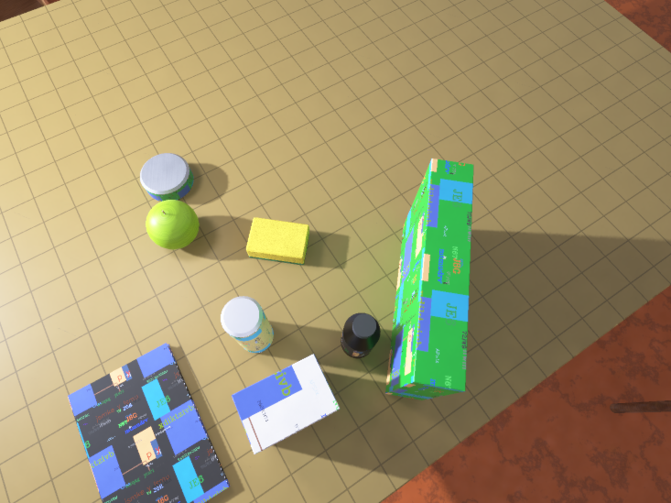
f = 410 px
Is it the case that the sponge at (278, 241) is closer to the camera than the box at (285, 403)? No
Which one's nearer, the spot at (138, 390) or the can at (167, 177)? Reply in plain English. The spot at (138, 390).
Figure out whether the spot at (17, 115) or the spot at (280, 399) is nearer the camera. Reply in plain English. That would be the spot at (280, 399).
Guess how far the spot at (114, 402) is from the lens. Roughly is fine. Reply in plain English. Somewhere near 58 centimeters.
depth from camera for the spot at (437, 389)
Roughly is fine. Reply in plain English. Somewhere near 45 centimeters.
